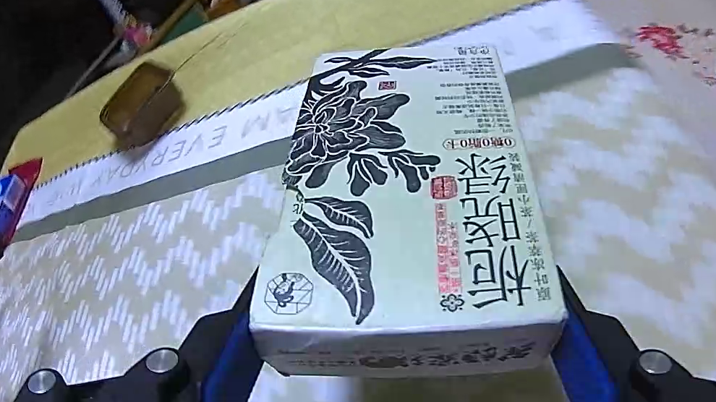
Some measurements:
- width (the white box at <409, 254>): 6.7 cm.
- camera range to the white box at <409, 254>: 10.4 cm.
